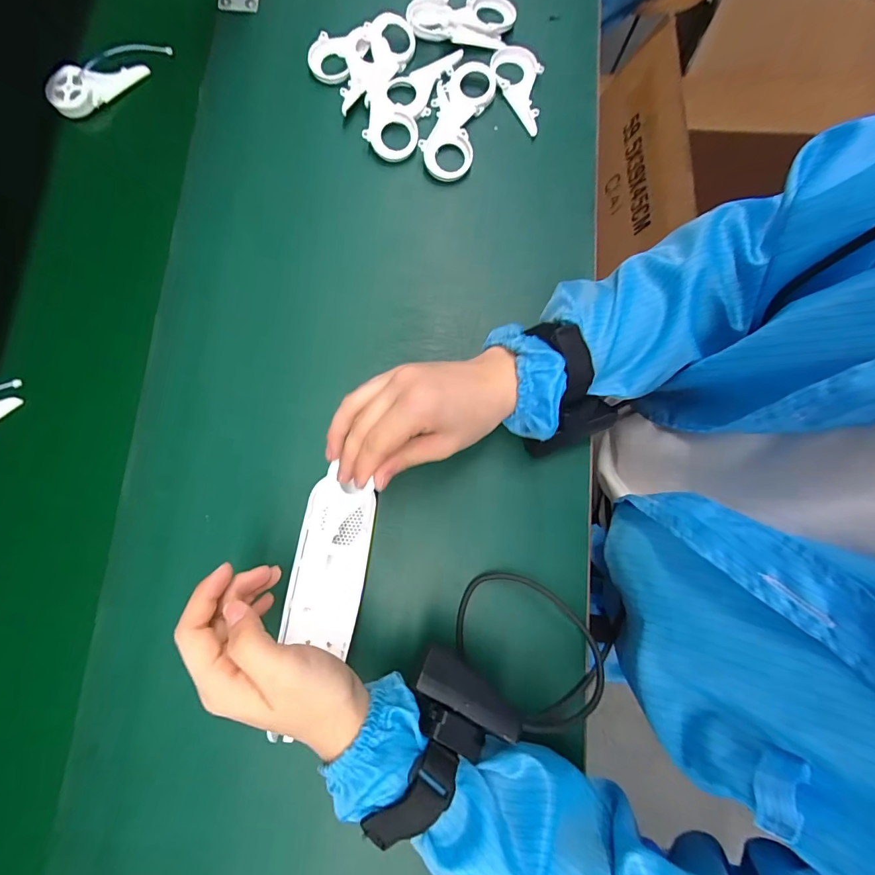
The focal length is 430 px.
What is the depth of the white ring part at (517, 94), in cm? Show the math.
Edges: (490, 59), (538, 130)
Real size ≈ 8.2 cm
Size in pixels = √((538 - 490)² + (130 - 59)²) = 86 px
Depth = focal length · real size / size in pixels = 430 · 8.2 / 86 = 41.0 cm
